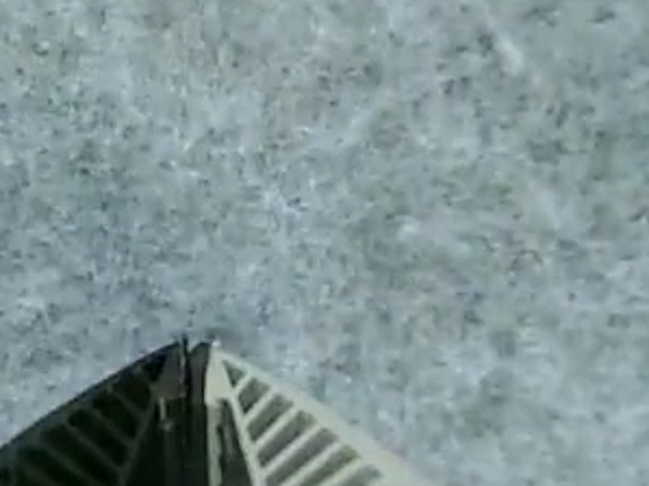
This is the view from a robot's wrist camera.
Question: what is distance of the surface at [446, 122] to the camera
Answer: about 0.117 m

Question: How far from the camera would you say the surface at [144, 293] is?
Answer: about 0.121 m

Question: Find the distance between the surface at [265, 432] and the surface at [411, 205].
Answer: about 0.033 m

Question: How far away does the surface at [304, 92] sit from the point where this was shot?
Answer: about 0.117 m

